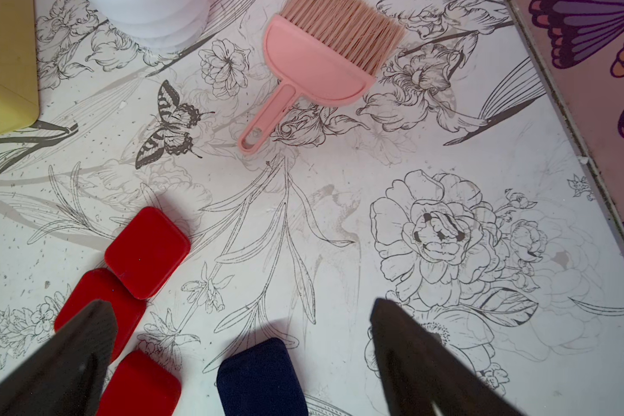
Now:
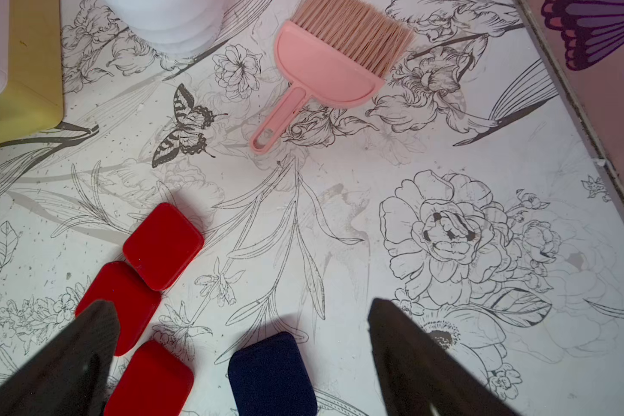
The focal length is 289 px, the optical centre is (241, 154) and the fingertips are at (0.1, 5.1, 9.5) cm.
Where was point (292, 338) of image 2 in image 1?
[282, 344]
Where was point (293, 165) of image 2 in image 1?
[282, 165]
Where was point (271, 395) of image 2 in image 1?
[261, 404]
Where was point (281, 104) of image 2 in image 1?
[271, 101]
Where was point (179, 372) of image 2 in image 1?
[166, 382]
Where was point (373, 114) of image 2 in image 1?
[364, 113]
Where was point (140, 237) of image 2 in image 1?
[123, 243]
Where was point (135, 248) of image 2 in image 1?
[118, 255]
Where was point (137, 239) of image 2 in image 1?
[121, 245]
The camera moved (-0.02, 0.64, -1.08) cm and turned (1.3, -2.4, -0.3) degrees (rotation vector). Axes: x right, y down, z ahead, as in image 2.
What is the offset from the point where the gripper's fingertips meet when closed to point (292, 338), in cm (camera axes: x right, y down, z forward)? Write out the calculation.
Match in image 1: (282, 344)
Lens distortion: small
Corrected for the turn = (282, 344) rotated by (-1.3, 2.4, 0.3) degrees = (294, 355)
Parallax in y = 355 - 338 = 17 px
Pixels from centre = 355 - 154 = 201 px
Depth = (focal length × move down - pixels from centre × move ahead) / parallax = (289 × 0.64 - 201 × (-1.08)) / 17 = (184.96 - (-217.08)) / 17 = 402.04 / 17 = 23.6 cm
Right of the camera ≈ 4.1 cm
Down from the camera ≈ 14.0 cm
Offset = (right, down, depth) - fingertips = (4.1, 14.0, 23.6) - (0.1, 5.1, 9.5) = (4.0, 8.9, 14.1) cm
Between the fingers? no
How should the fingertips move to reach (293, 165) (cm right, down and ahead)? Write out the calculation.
Match in image 1: (282, 165)
Lens distortion: small
Corrected for the turn = (282, 165) rotated by (-1.3, 2.4, 0.3) degrees = (294, 172)
Parallax in y = 172 - 165 = 7 px, too small to triangulate
Depth by eye ≈ 28.6 cm
Right of the camera = (x - centre x) × depth / focal length = (293 - 241) × 28.6 / 289 = 5.1 cm
Down from the camera = (y - centre y) × depth / focal length = (165 - 154) × 28.6 / 289 = 1.1 cm
Offset = (right, down, depth) - fingertips = (5.1, 1.1, 28.6) - (0.1, 5.1, 9.5) = (5.0, -4.0, 19.1) cm
Between the fingers? no
